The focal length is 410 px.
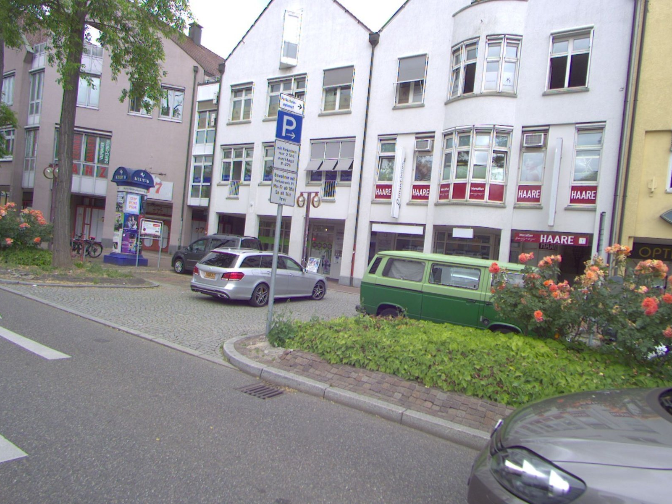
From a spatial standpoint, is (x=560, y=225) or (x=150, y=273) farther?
(x=150, y=273)

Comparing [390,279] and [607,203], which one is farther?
[607,203]

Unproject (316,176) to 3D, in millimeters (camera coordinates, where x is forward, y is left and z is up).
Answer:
(21394, 1013, 3708)

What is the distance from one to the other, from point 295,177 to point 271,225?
19802 millimetres

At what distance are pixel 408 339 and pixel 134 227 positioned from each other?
16373 mm

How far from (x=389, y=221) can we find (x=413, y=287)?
10.0m

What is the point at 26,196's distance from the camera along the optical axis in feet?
107

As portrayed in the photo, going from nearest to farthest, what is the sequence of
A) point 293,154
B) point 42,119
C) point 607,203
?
point 293,154
point 607,203
point 42,119

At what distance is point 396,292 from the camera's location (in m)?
9.25

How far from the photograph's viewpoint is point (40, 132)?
2663 cm

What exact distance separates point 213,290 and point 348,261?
31.9 feet

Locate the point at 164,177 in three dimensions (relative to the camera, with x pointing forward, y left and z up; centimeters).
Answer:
(2773, 1126, 470)

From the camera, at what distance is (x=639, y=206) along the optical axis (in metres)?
13.9

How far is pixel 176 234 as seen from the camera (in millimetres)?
27841

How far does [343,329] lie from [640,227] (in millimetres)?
13022

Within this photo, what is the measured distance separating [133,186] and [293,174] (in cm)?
1467

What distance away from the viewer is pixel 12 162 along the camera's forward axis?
92.3 feet

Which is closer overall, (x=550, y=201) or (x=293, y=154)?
(x=293, y=154)

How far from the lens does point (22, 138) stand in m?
28.0

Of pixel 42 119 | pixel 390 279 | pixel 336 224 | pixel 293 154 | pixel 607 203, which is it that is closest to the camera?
pixel 293 154

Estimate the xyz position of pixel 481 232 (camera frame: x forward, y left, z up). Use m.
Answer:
(18.40, -6.54, 0.85)

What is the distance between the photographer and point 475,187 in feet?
54.2

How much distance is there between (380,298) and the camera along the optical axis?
944 centimetres
